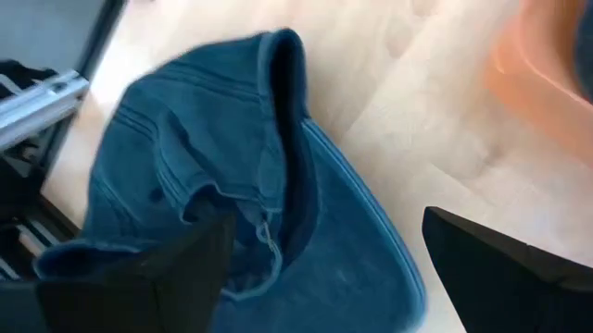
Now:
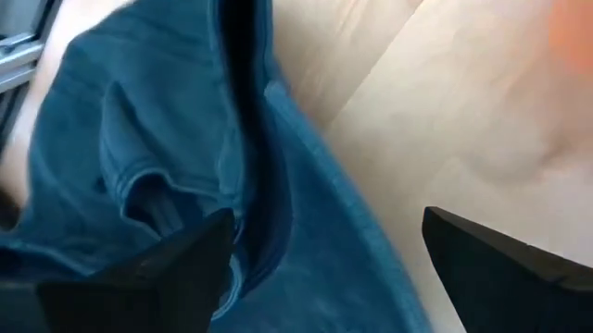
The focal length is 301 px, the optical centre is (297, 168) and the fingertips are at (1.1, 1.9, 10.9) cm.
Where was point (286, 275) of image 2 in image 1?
[313, 252]
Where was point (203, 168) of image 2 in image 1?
[243, 179]
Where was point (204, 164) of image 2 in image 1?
[244, 175]
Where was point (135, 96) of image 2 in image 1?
[187, 125]
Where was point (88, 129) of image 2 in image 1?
[142, 151]
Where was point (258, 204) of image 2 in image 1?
[289, 203]
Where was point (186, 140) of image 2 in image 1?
[230, 157]
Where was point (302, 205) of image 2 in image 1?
[327, 202]
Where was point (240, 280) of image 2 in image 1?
[281, 262]
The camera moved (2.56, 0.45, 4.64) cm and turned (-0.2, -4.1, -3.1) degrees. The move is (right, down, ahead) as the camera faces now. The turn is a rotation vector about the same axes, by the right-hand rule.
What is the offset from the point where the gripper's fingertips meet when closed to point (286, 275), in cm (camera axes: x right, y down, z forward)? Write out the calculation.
Same point in image 1: (313, 252)
Lens distortion: small
With the camera's turn undone = (313, 252) rotated by (0.2, 4.1, 3.1) degrees = (330, 253)
Parallax in x = 330 - 286 = 44 px
Pixels from centre = 330 - 297 = 33 px
Depth = (focal length * move right - pixels from centre * move ahead) / parallax = (301 * 2.56 - 33 * 4.64) / 44 = (770.56 - 153.12) / 44 = 617.44 / 44 = 14.0 cm
Right of the camera = (x - centre x) * depth / focal length = (286 - 297) * 14.0 / 301 = -0.5 cm
Down from the camera = (y - centre y) * depth / focal length = (275 - 168) * 14.0 / 301 = 5.0 cm
From the fingertips = (right, down, depth) - fingertips = (-0.5, 5.0, 14.0) - (1.1, 1.9, 10.9) = (-1.6, 3.1, 3.1) cm
Between the fingers? no
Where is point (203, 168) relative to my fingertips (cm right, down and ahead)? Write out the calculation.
Same point in image 1: (243, 179)
Lens distortion: small
With the camera's turn undone = (243, 179) rotated by (0.2, 4.1, 3.1) degrees = (265, 176)
Parallax in x = 265 - 203 = 62 px
Pixels from centre = 265 - 297 = -32 px
Depth = (focal length * move right - pixels from centre * move ahead) / parallax = (301 * 2.56 - (-32) * 4.64) / 62 = (770.56 - (-148.48)) / 62 = 919.04 / 62 = 14.8 cm
Right of the camera = (x - centre x) * depth / focal length = (203 - 297) * 14.8 / 301 = -4.6 cm
Down from the camera = (y - centre y) * depth / focal length = (168 - 168) * 14.8 / 301 = 0.0 cm
From the fingertips = (right, down, depth) - fingertips = (-4.6, 0.0, 14.8) - (1.1, 1.9, 10.9) = (-5.7, -1.9, 3.9) cm
Between the fingers? no
